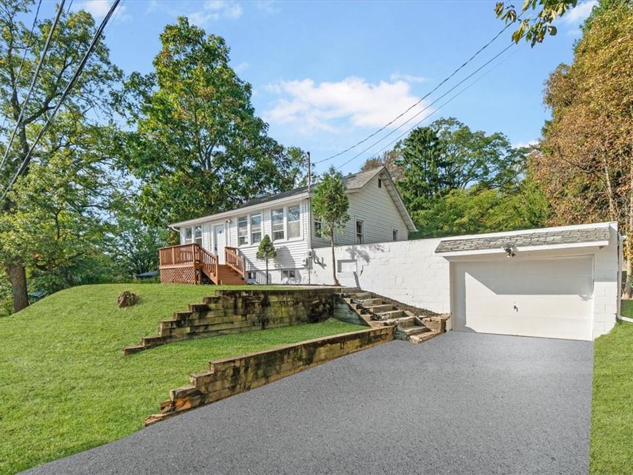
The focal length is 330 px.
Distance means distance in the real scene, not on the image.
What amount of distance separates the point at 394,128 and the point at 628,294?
30.5 ft

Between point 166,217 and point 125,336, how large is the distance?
17.1 m

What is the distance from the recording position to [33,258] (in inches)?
562

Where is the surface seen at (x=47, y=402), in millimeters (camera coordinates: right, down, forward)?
(-3668, 2247, 4310)

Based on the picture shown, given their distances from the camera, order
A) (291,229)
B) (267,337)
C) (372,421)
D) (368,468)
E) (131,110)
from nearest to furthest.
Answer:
(368,468), (372,421), (267,337), (291,229), (131,110)

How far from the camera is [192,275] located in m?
13.3

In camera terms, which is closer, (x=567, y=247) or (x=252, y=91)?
(x=567, y=247)

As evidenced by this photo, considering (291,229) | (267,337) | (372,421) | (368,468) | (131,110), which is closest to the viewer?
(368,468)

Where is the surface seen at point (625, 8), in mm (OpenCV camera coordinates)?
(10103, -7495, 11162)

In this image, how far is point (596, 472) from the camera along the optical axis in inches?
118

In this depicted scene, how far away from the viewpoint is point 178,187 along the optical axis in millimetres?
21411

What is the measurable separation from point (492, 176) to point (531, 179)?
12715 mm

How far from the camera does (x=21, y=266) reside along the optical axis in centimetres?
1485

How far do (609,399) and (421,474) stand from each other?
3.01 metres

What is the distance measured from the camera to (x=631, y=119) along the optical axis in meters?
10.4

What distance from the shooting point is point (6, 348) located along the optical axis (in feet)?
23.0

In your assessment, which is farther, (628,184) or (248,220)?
(248,220)

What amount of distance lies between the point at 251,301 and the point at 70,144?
17.3 m

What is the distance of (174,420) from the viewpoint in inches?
158

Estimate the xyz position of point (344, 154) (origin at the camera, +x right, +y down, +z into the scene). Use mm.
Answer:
(1281, -3926, 15536)

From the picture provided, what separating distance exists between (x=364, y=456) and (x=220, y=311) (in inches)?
194

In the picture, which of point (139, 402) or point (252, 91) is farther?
point (252, 91)

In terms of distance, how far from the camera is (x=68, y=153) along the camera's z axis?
57.0ft
